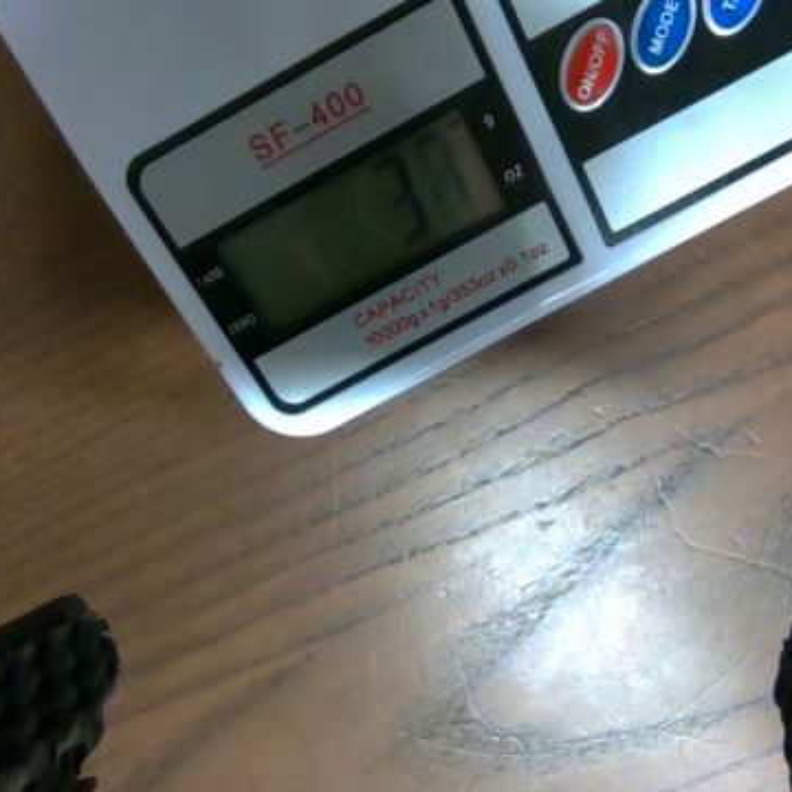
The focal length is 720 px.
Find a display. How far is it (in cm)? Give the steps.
Position in the image: (331, 243)
Edges: (245, 292), (482, 160)
Span in pixels = √((482 - 245)² + (292 - 160)²) = 271 px
Real span ≈ 5.1 cm
Depth = focal length × real span / span in pixels = 720 × 5.1 / 271 = 13.5 cm
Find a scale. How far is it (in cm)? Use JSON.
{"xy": [386, 168], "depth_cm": 13.2}
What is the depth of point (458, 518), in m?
0.170
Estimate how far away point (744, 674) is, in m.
0.182
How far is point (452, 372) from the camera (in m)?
0.161
